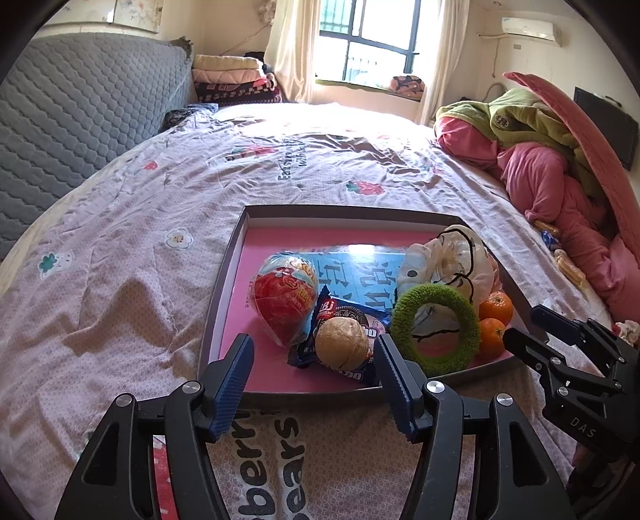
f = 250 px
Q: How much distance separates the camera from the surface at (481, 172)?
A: about 68.2 centimeters
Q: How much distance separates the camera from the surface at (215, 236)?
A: about 27.6 centimeters
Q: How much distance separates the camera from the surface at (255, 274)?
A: about 23.9 centimeters
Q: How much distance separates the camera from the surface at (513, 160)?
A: about 50.9 centimeters
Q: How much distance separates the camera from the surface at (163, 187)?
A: about 35.0 centimeters
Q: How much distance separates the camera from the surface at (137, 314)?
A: about 18.4 centimeters
